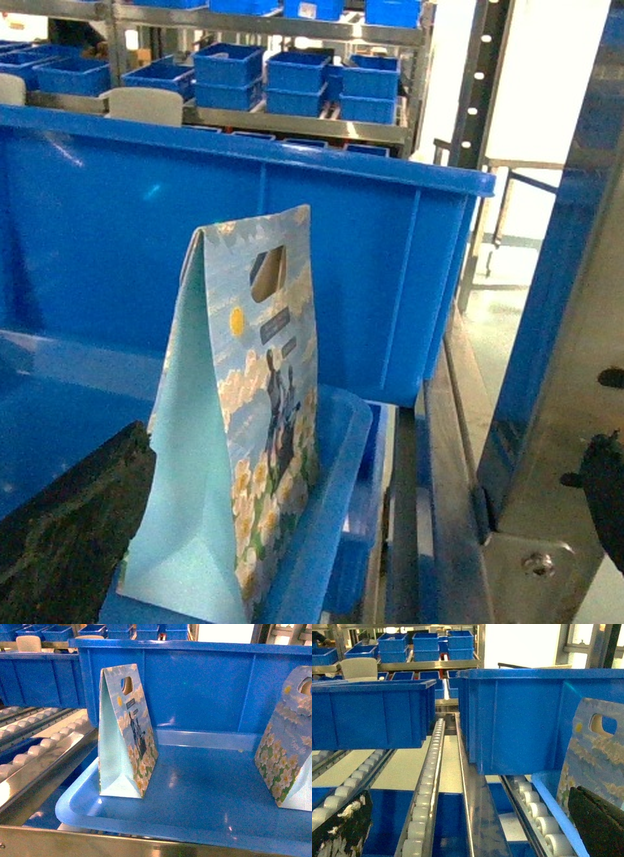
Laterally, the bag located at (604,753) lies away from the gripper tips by 14.2cm to the right.
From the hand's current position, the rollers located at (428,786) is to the left.
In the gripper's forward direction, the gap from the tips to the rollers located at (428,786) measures 25.9cm.
